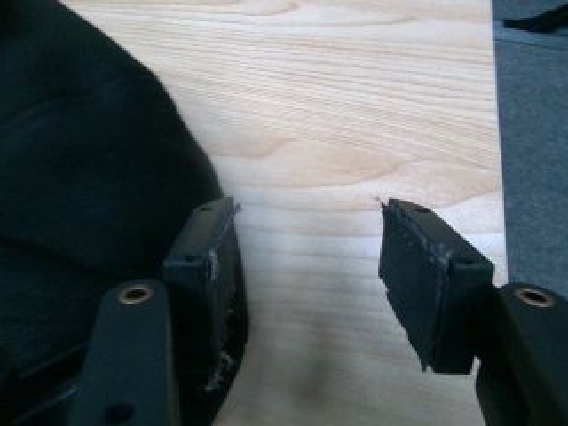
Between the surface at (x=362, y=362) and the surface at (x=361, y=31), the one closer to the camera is the surface at (x=362, y=362).
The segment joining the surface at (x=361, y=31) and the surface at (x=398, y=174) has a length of 96 mm.
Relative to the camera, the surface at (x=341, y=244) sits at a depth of 156 mm.
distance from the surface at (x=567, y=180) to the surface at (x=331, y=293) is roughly 995 mm
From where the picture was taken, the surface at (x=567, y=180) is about 906 mm away.
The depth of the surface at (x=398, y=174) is 172 mm.
